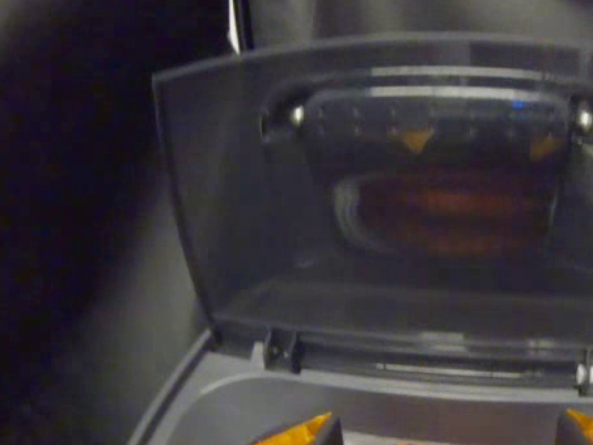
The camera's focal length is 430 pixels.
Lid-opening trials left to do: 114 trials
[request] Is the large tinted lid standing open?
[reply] Yes, it is open.
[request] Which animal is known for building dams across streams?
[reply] The beaver
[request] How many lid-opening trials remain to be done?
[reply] 114 trials
[request] Report the depth value at the spot at [454, 204]. (Unit: inches) Tell me briefly.
[reply] About 8.6 inches.
[request] Please compute the straight-line distance between the spot at [454, 204] and pixel [149, 13]. (Unit: inches) Tell me briefly.
[reply] About 13.1 inches, straight-line.
[request] What distance separates pixel [176, 297] from the camera? (Unit: inches) Tell me briefly.
[reply] Around 15.8 inches.
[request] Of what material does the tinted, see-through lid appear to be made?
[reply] Plastic
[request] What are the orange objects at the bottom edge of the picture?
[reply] They appear to be the fingertips of the gripper.
